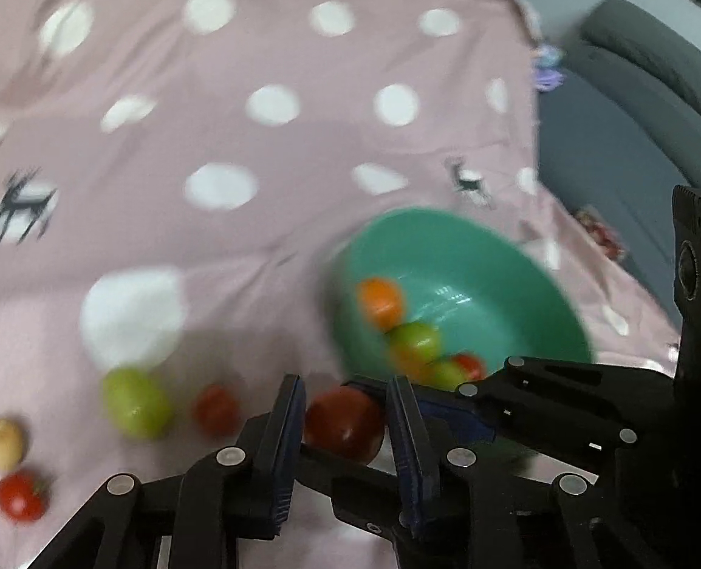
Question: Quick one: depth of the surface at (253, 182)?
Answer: around 14 inches

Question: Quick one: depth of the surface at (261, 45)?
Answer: around 18 inches

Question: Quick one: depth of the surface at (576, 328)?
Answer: around 11 inches

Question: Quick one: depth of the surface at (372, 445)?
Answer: around 5 inches

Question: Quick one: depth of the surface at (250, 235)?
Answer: around 12 inches

